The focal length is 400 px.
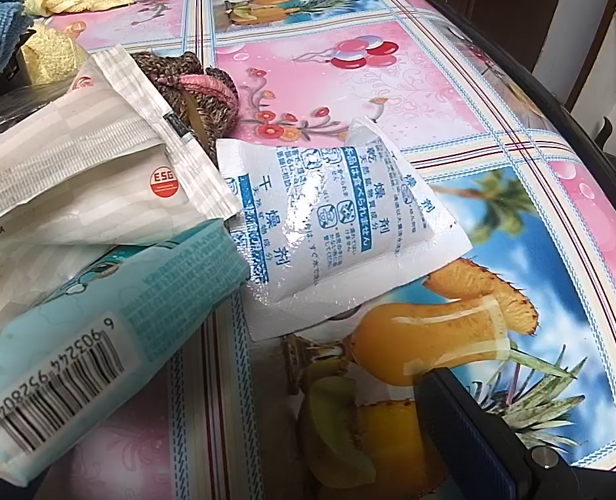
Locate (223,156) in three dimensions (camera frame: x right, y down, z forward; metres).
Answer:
(-0.028, -0.031, 0.132)

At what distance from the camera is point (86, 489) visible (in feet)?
0.28

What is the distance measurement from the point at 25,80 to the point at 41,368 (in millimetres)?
139

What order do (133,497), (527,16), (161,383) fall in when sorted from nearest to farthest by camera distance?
(133,497) < (161,383) < (527,16)

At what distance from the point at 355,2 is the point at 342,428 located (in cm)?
29.0

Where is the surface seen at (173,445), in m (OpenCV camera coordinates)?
(-0.036, 0.055, 0.099)

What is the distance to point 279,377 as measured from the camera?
117mm

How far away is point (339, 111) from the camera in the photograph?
0.20m

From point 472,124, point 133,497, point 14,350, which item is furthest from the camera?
point 472,124

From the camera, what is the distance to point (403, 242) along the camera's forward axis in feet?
0.46

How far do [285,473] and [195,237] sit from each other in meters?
0.07

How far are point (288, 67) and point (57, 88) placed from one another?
135 mm

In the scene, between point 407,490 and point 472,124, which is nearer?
point 407,490

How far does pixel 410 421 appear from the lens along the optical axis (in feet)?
0.37

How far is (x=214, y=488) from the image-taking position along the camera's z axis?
9.4cm

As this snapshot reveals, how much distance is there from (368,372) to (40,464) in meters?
0.09

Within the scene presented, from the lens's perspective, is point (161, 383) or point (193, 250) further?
point (161, 383)

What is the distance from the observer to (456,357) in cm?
12.4

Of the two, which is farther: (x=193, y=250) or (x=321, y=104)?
(x=321, y=104)

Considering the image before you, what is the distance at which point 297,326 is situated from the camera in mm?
124

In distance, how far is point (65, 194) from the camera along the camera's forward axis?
8.7cm

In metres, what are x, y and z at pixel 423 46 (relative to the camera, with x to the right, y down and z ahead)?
(0.077, -0.128, 0.227)

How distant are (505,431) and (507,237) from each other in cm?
8.8
